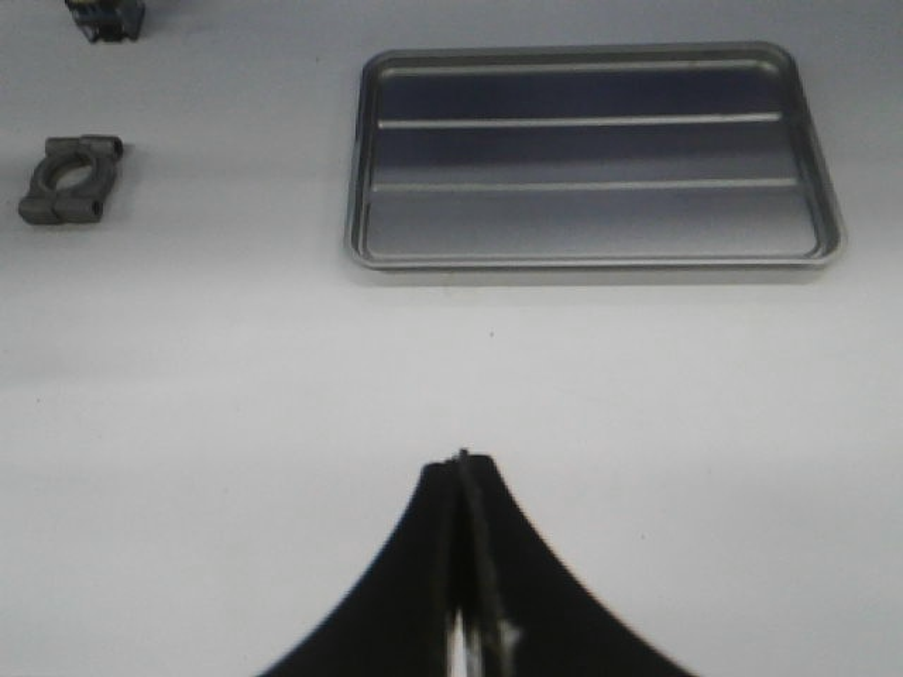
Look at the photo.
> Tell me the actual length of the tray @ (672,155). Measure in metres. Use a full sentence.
Lengthwise, the tray @ (672,155) comes in at around 0.236m.
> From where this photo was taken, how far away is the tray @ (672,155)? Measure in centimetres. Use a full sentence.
Looking through the camera, the tray @ (672,155) is about 36.2cm away.
